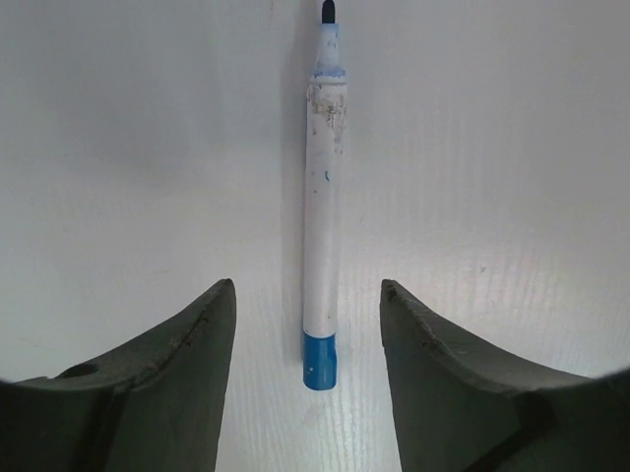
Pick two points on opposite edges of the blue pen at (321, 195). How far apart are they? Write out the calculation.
Actual size ≈ 1.4 cm
Edge pixels: (304, 194), (337, 196)
Size in the image = √((337 − 304)² + (196 − 194)²) = 33 px
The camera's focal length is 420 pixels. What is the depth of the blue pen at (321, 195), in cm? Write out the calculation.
Distance from the camera = focal length × actual size / size in the image = 420 × 1.4 / 33 = 17.8 cm
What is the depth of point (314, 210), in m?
0.173
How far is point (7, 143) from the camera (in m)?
0.165
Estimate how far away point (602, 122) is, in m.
0.167
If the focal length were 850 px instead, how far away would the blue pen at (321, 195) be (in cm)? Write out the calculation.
Distance from the camera = focal length × actual size / size in the image = 850 × 1.4 / 33 = 36.1 cm
